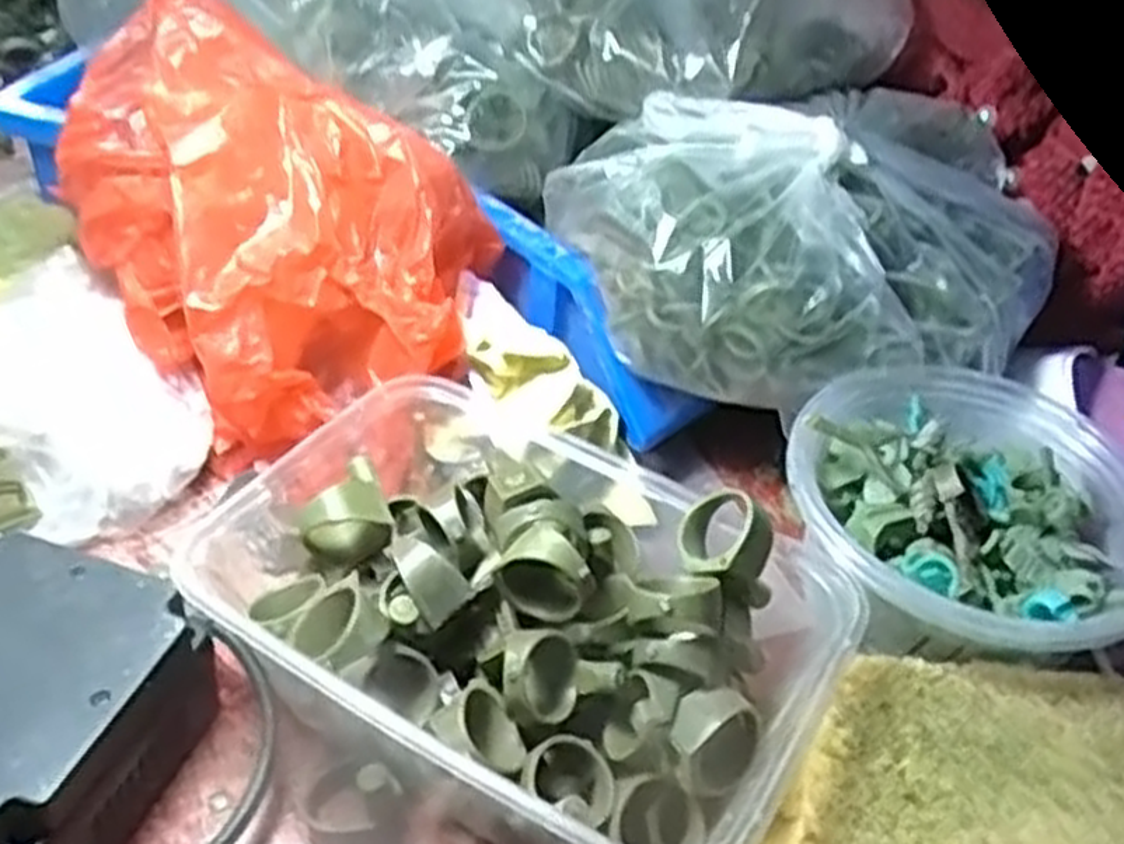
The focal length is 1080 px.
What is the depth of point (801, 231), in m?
0.361
